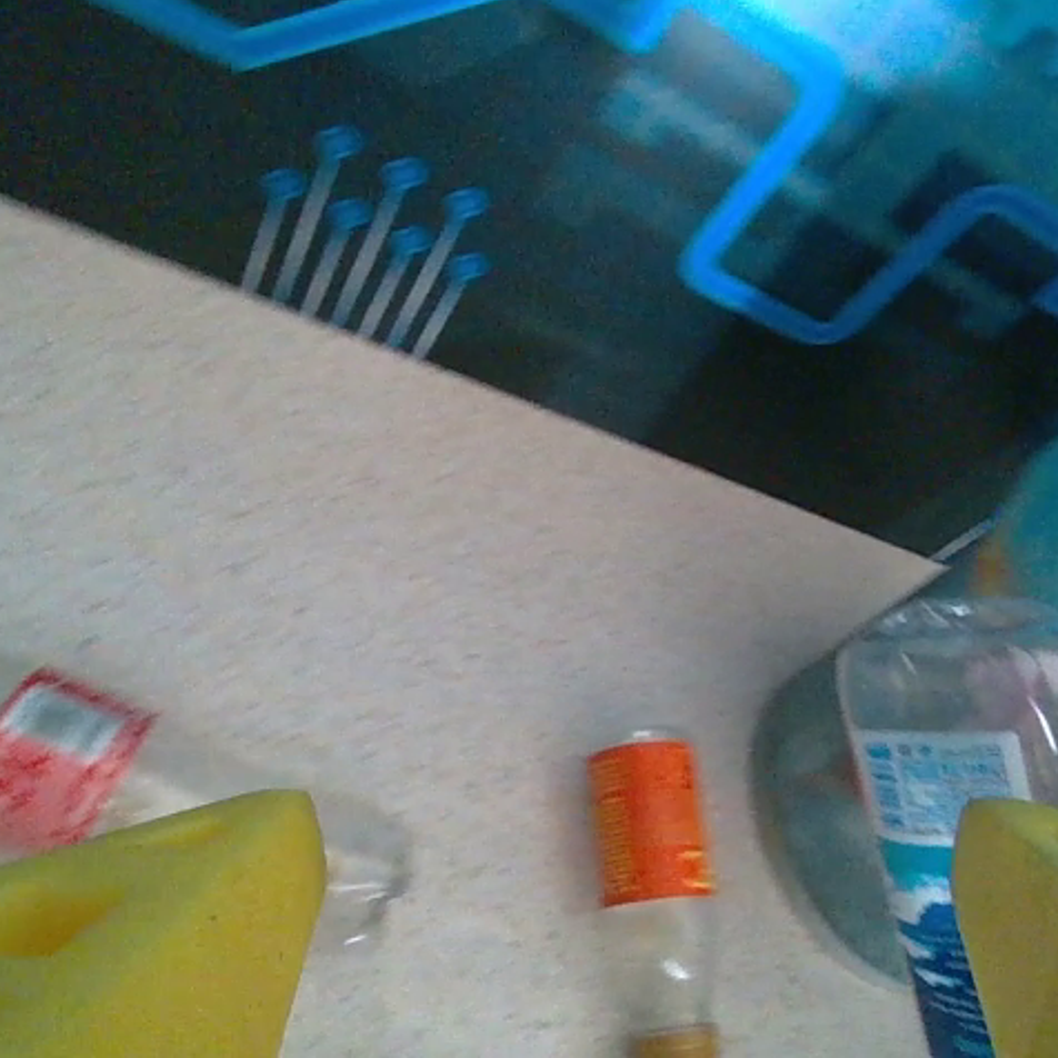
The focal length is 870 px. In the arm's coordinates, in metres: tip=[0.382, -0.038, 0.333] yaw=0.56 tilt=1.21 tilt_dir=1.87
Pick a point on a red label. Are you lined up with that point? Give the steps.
Red label: pixel (52, 756)
Spot straight below the gripper: below the image
Offset right in the image: about -0.066 m
Offset up in the image: about 0.087 m
Image right, in the arm's axes = (cos(yaw), sin(yaw)) = (cos(0.56), sin(0.56)) = (0.847, 0.531)
Image up, in the arm's axes = (-sin(yaw), cos(yaw)) = (-0.531, 0.847)
Move = offset right * image right + offset up * image up = -0.066 * (0.847, 0.531) + 0.087 * (-0.531, 0.847) = (-0.102, 0.039) m
New position = tip + move = (0.382, -0.038) + (-0.102, 0.039) = (0.280, 0.001) m
Distance to move = sqrt((-0.102)^2 + 0.039^2) = 0.109 m
Lined up (within 0.02 m)? 0.109 >= 0.02, so no
